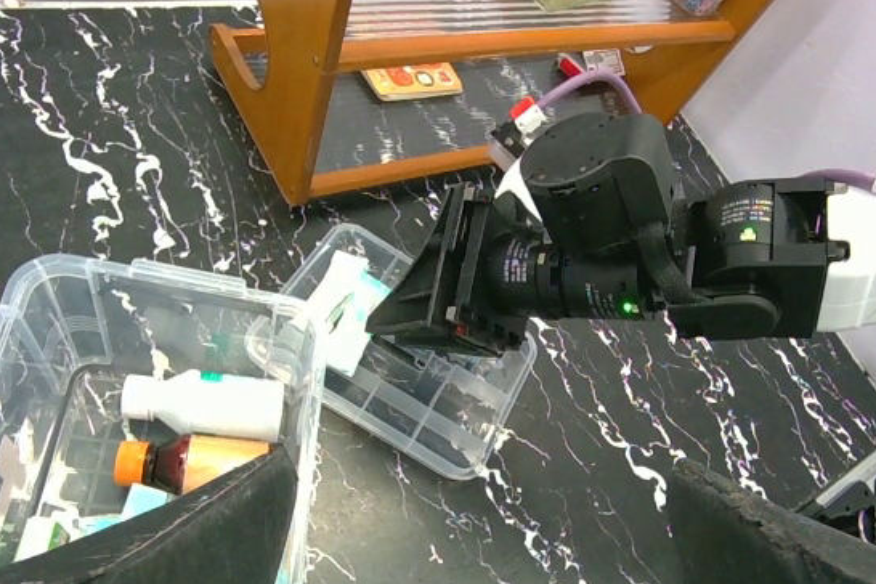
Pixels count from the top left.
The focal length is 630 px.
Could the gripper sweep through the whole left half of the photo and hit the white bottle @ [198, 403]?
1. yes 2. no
1.
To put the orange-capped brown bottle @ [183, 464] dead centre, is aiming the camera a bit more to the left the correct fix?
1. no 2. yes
2.
